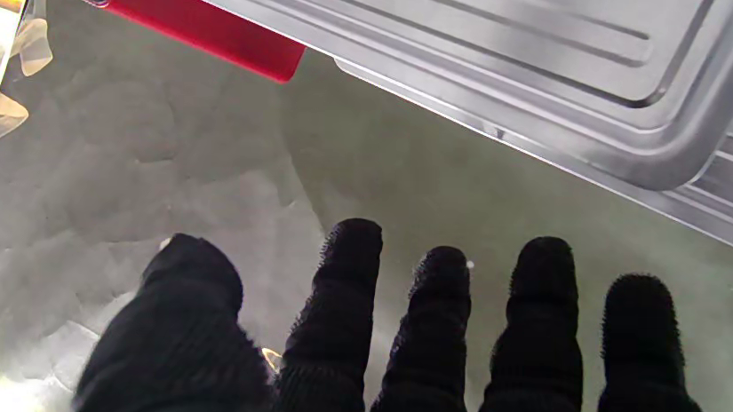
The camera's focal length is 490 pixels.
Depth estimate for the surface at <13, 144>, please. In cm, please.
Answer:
It's 92.7 cm away.
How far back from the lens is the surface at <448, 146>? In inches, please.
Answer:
Estimated at 25.4 in.
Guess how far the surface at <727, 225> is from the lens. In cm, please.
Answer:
18.2 cm from the camera.
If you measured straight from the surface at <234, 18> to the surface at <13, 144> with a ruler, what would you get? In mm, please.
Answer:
Roughly 815 mm in a straight line.
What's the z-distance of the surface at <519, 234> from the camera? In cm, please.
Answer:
That's 61.0 cm.
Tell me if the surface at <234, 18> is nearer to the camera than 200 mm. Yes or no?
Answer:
No
